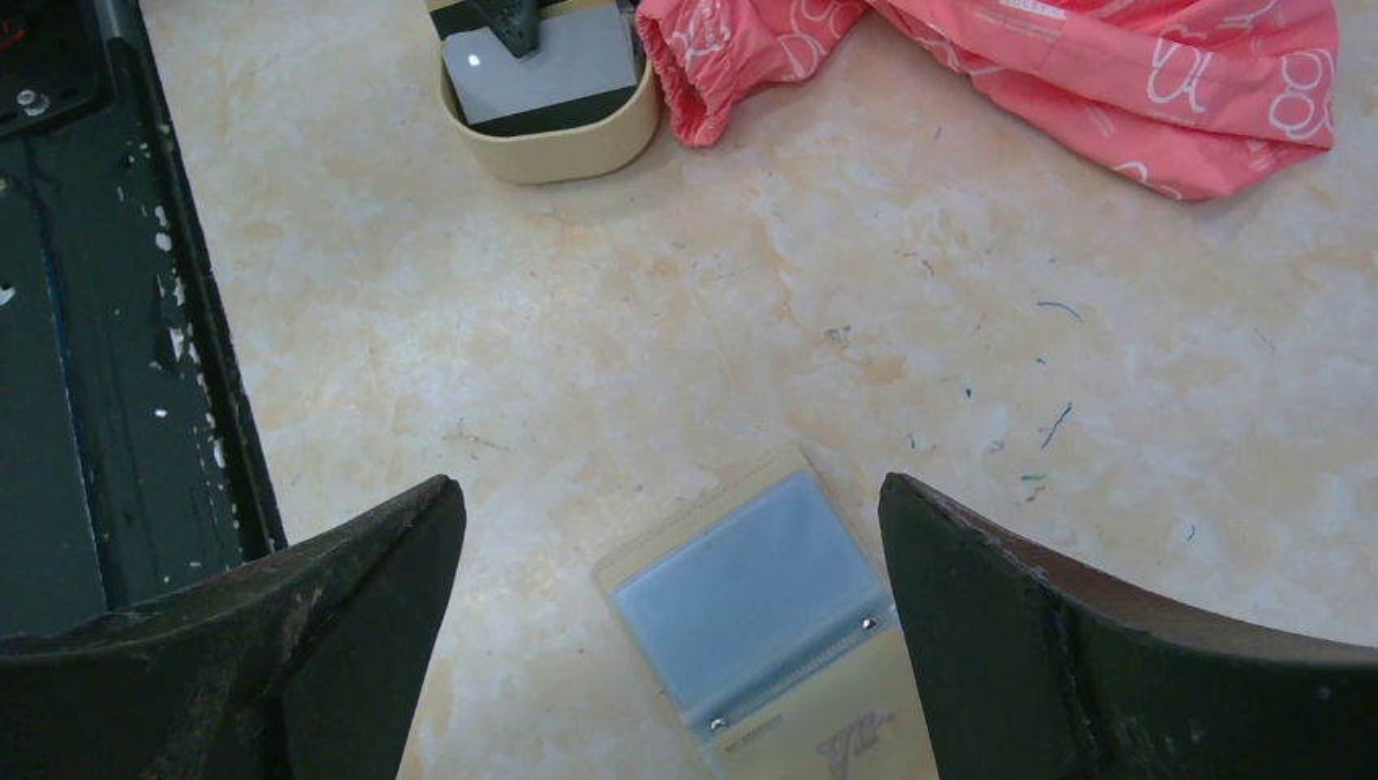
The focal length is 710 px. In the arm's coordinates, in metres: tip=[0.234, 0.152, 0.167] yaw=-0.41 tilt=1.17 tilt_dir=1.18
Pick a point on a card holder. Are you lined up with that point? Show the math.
Card holder: pixel (754, 593)
Spot straight below the gripper: (697, 552)
Gap right in the picture ~ 0.024 m
Gap up in the picture ~ -0.017 m
Picture right, in the arm's axes = (cos(yaw), sin(yaw)) = (cos(-0.41), sin(-0.41)) = (0.917, -0.399)
Picture up, in the arm's axes = (-sin(yaw), cos(yaw)) = (0.399, 0.917)
Move = gap right * picture right + gap up * picture up = 0.024 * (0.917, -0.399) + (-0.017) * (0.399, 0.917) = (0.015, -0.025) m
Target = tip + move = (0.234, 0.152) + (0.015, -0.025) = (0.249, 0.127) m
Length of the move = sqrt(0.015**2 + (-0.025)**2) = 0.029 m
Lined up (within 0.02 m)? 0.029 >= 0.02, so no
